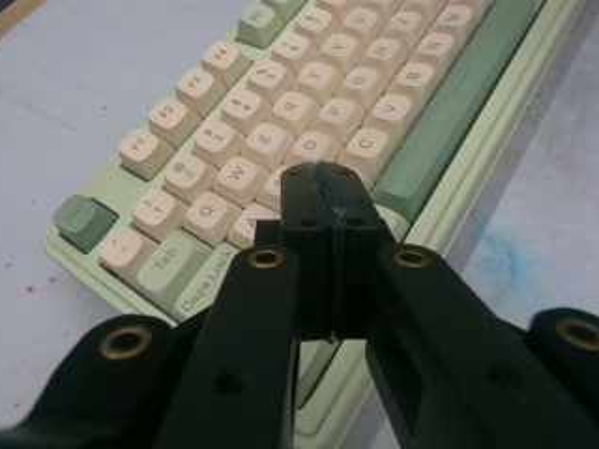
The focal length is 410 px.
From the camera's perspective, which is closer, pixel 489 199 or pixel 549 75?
pixel 489 199

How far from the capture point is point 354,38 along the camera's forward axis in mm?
180

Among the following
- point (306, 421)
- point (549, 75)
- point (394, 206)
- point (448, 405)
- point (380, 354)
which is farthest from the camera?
point (549, 75)

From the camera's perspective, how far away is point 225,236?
149mm

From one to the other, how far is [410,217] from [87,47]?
0.278 meters

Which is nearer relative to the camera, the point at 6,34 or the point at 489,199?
the point at 489,199

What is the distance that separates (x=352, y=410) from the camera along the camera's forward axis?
0.408ft

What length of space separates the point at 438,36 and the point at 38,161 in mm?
230

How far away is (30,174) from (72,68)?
0.309 feet

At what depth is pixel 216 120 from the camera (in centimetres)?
16.8

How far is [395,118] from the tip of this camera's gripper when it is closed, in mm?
66

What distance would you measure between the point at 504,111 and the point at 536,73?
27 millimetres

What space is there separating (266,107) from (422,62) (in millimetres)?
67

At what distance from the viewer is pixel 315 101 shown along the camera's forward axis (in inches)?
6.70

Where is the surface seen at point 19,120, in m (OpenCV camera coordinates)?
(-0.187, -0.069, 0.267)

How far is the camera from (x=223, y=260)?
14.0 cm

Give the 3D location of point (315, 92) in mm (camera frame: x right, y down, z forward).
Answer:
(7, -55, 171)

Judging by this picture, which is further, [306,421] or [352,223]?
[306,421]

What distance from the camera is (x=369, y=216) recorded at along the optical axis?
0.083 meters

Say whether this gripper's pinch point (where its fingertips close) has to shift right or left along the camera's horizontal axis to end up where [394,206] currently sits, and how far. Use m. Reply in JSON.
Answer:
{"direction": "right", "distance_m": 0.029}

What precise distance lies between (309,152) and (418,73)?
0.055 metres

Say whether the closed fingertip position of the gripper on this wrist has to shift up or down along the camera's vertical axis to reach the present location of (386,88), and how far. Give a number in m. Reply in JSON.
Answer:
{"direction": "up", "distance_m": 0.052}

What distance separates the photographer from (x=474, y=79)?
0.156 m

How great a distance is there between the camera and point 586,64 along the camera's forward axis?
7.15 inches

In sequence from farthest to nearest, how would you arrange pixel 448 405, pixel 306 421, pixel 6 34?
pixel 6 34 → pixel 306 421 → pixel 448 405

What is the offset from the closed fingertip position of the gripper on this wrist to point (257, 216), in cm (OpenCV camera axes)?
(-1.8, 0.1, 3.8)

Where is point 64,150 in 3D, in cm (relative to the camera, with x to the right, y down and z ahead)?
(-14.1, -4.4, 24.0)
